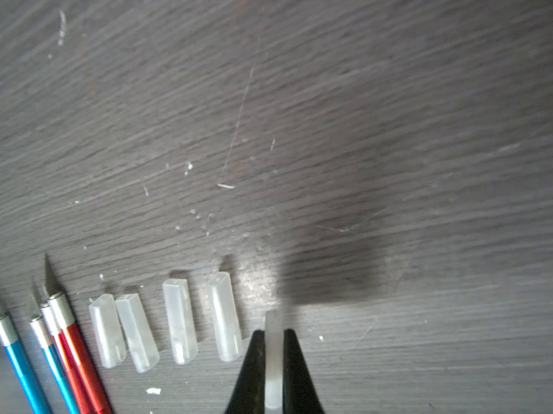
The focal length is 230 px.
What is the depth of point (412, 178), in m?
0.08
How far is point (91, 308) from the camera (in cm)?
13.0
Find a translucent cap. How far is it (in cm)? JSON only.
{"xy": [110, 341], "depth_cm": 14.0}
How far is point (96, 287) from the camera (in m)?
0.14
